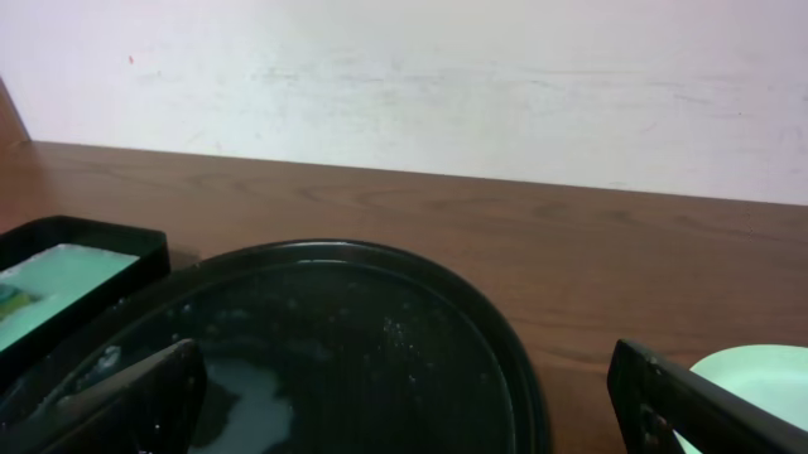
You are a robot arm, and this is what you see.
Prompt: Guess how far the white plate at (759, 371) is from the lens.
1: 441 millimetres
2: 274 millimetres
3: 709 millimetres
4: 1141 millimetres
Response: 2

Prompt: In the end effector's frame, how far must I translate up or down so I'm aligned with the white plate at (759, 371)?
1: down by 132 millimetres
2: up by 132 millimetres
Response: 1

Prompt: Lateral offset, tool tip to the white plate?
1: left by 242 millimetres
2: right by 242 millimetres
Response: 2

